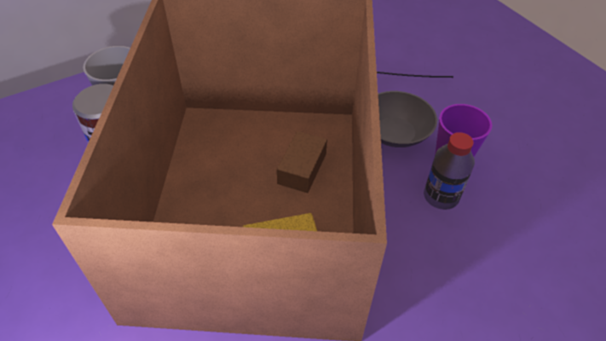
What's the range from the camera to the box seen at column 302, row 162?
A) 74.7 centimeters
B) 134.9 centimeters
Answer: A
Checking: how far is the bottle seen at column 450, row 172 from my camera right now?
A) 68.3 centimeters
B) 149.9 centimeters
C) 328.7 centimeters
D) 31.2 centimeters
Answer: A
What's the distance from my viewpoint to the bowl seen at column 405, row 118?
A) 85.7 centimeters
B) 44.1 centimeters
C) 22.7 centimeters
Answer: A
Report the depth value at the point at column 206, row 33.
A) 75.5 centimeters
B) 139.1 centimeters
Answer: A
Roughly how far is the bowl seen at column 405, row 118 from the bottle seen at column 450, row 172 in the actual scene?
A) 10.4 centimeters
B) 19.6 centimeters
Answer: B
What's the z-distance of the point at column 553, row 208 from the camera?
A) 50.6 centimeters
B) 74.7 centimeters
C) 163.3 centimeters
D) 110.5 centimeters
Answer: B
